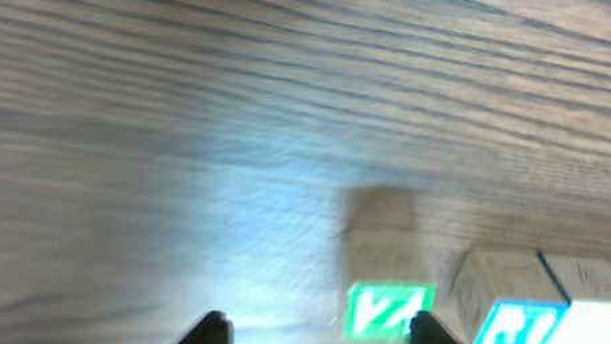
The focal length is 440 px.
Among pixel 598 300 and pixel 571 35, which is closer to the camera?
pixel 571 35

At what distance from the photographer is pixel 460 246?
18.0cm

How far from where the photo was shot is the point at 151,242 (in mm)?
178

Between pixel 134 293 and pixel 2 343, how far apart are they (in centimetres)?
8.0

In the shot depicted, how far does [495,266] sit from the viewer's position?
0.566ft

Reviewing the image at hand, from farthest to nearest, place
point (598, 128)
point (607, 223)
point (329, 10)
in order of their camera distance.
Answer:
1. point (607, 223)
2. point (598, 128)
3. point (329, 10)

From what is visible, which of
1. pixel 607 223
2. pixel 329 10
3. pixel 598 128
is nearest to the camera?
pixel 329 10

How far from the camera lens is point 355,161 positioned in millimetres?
157

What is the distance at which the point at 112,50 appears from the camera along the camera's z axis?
13.5cm

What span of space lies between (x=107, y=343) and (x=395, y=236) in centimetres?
15.0

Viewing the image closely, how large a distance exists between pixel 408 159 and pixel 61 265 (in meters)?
0.15

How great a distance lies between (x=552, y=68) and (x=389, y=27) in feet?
0.18

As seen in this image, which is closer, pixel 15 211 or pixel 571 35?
pixel 571 35

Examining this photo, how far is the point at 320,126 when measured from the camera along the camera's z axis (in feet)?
0.49

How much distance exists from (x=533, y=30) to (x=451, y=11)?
2.7 cm

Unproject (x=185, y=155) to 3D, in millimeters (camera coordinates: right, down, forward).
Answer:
(-42, -6, 156)

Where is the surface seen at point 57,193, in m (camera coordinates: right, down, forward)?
(-0.093, 0.008, 0.164)

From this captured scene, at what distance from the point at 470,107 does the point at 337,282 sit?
0.09m

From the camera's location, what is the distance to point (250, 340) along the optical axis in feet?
0.70

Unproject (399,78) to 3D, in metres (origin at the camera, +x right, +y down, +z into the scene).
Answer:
(0.030, -0.030, 0.141)

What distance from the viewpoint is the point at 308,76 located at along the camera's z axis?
0.460 ft

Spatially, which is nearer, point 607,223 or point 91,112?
point 91,112

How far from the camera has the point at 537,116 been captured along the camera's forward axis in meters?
0.15
